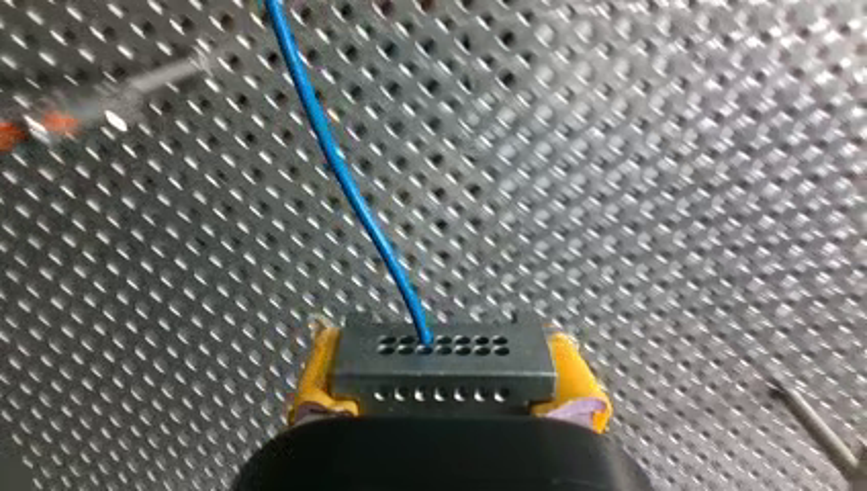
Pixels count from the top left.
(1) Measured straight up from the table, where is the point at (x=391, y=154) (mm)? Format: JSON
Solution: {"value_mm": 0}
